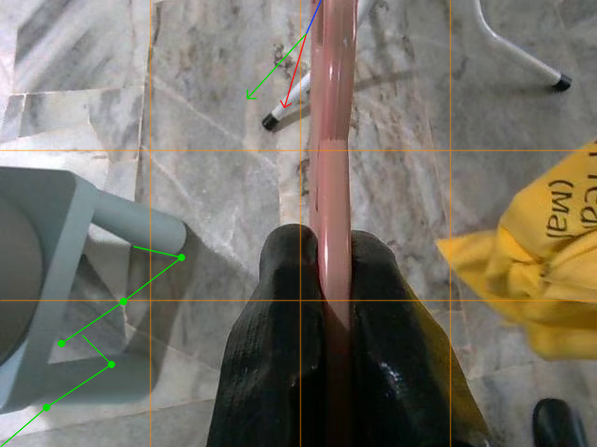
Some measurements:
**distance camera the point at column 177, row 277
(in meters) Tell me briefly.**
Somewhere near 0.772 m.

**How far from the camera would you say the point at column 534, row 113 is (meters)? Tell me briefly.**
0.785 m.

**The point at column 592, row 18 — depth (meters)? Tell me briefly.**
Looks like 0.838 m.

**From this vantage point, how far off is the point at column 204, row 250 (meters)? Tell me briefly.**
Close to 0.781 m.

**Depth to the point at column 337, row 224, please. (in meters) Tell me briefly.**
Somewhere near 0.075 m.

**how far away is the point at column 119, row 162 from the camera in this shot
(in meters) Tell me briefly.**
0.866 m from the camera.

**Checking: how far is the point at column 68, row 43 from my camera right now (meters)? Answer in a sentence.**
I'd estimate 0.993 m.

